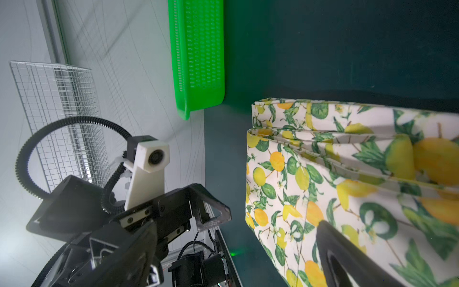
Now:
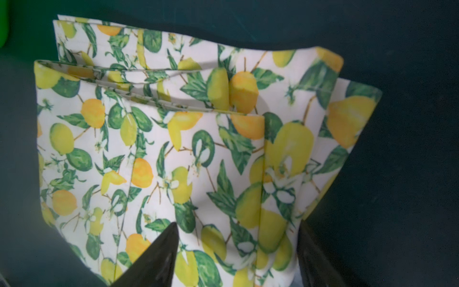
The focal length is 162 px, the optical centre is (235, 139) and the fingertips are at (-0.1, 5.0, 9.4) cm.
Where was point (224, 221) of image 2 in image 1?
out of view
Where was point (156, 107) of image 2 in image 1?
[328, 169]
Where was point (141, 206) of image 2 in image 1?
[315, 241]
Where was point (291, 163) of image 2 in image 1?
out of view
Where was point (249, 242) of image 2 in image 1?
out of view
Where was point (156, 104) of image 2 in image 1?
[325, 162]
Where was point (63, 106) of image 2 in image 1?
[261, 157]
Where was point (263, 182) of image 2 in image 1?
out of view
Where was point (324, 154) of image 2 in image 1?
out of view
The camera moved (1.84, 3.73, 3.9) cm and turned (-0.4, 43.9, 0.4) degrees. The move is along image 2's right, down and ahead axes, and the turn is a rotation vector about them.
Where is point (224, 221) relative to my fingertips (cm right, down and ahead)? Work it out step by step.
Match in image 1: out of view, so can't triangulate
Depth by eye ≈ 8.6 cm
Right of the camera ≈ -0.6 cm
Down from the camera ≈ 4.1 cm
From the fingertips = (right, down, depth) - fingertips = (-0.6, 4.1, 8.6) - (-0.1, 5.0, 9.4) = (-0.5, -0.9, -0.8) cm
Would the fingertips close on that exact spot? maybe
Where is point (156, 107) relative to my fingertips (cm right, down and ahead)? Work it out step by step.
Match in image 1: (328, 169)
Lens distortion: small, but non-square pixels can throw off triangulation
Depth by eye ≈ 9.5 cm
Right of the camera ≈ -4.7 cm
Down from the camera ≈ -1.7 cm
From the fingertips = (right, down, depth) - fingertips = (-4.7, -1.7, 9.5) - (-0.1, 5.0, 9.4) = (-4.6, -6.7, 0.1) cm
Would the fingertips close on that exact spot? no
